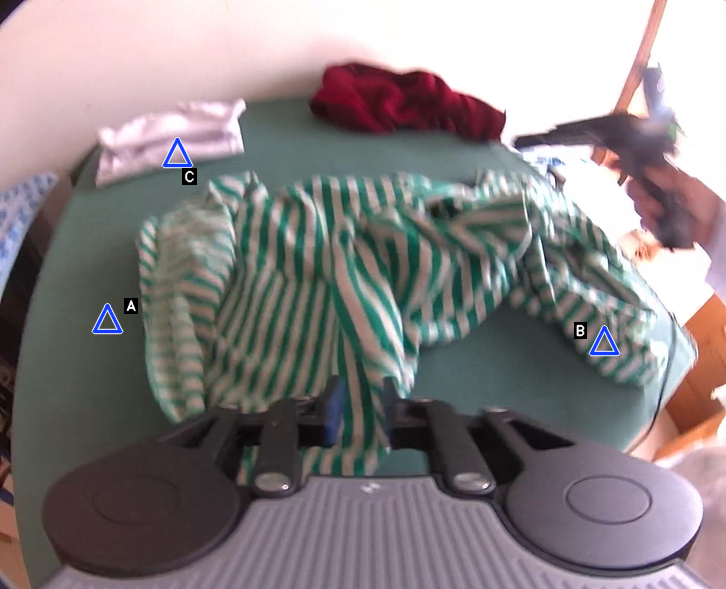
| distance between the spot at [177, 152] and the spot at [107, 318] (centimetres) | 26.0 |
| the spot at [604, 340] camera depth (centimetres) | 27.3 |
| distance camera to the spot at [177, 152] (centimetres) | 37.1 |
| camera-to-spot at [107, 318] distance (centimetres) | 23.0 |
